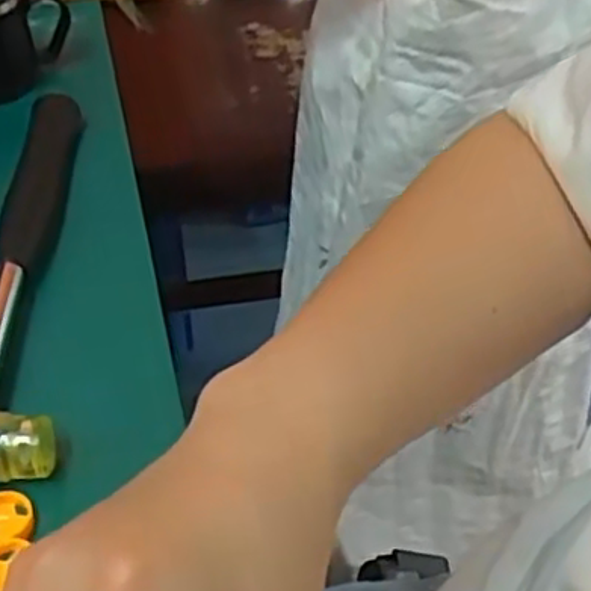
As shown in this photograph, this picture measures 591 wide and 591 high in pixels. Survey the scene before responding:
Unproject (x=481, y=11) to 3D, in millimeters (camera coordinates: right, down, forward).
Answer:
(92, -141, 473)

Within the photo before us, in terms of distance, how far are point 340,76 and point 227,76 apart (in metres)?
0.47

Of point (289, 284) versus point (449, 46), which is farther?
point (289, 284)

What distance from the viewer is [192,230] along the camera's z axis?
149.0cm

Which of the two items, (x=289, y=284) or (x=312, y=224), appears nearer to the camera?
(x=312, y=224)

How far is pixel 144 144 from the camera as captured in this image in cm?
92.6

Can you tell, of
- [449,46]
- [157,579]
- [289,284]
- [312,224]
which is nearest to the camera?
[157,579]

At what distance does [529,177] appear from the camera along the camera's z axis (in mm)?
346

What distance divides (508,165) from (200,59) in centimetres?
77.0

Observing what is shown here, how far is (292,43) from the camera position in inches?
46.33

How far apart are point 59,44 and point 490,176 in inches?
11.25

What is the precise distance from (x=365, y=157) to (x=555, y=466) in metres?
0.39

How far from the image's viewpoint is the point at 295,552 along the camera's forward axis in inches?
9.21

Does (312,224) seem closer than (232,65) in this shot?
Yes

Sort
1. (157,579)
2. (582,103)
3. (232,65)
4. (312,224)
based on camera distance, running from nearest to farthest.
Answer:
(157,579)
(582,103)
(312,224)
(232,65)

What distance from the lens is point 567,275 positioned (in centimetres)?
35.3

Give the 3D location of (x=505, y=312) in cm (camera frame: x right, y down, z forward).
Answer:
(7.4, 0.6, 32.8)

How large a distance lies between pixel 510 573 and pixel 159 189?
2.281ft

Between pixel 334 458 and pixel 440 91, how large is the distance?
300mm

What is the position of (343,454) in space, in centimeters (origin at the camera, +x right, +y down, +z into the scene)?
(1.4, 4.6, 26.3)

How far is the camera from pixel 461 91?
0.50m

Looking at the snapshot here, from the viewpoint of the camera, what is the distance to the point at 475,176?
1.178 feet

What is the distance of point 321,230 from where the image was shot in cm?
68.6
